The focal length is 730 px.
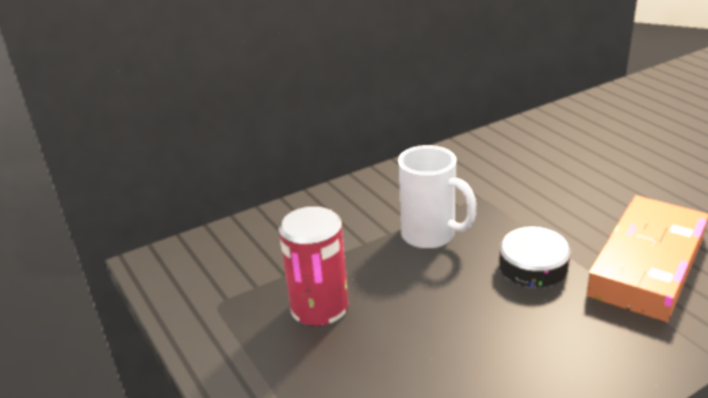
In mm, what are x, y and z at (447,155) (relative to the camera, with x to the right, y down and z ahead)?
(119, -56, 918)

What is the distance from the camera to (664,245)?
843mm

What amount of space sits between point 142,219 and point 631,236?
2.514 feet

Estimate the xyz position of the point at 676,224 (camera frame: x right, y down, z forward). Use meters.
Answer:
(0.402, 0.031, 0.878)

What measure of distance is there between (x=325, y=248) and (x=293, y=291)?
0.240 feet

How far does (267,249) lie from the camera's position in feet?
3.127

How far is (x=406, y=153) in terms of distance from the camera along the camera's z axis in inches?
36.30

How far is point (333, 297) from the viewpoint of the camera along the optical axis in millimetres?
803

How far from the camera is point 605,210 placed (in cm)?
97.7

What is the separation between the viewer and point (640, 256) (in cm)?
82.9

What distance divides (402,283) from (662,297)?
29.8cm

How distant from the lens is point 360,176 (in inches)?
43.09

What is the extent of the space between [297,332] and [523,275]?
26.8 centimetres

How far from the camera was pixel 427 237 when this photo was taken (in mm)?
923

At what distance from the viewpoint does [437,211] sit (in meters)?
0.904

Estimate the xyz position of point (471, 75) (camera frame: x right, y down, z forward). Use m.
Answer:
(0.237, -0.249, 1.452)

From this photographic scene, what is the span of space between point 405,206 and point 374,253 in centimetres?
7.3
